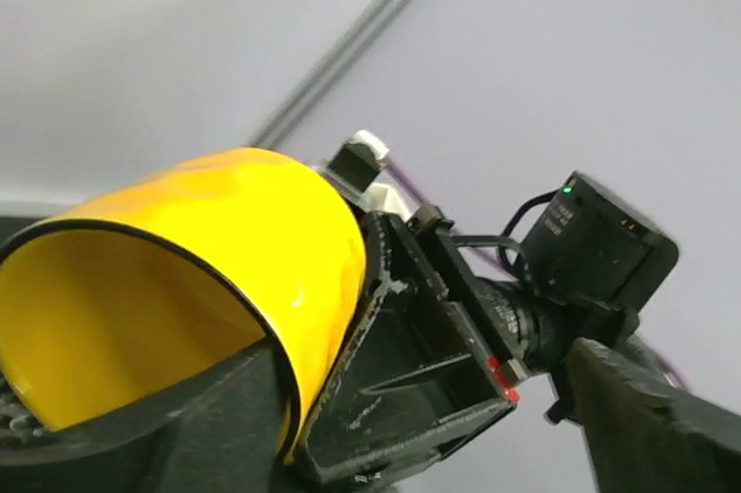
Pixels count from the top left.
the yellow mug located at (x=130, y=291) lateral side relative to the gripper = left
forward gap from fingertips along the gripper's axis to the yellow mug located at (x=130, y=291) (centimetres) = 2.8
